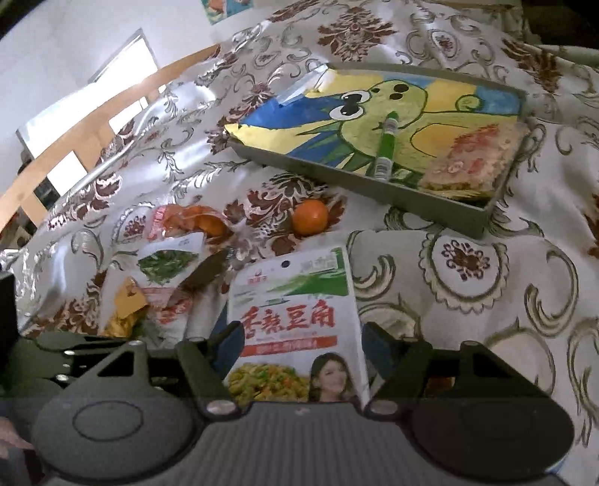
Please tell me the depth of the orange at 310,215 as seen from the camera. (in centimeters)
24.8
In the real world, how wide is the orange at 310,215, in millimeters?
33
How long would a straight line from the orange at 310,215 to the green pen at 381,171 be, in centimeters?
7.9
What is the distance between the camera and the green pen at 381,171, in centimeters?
24.3
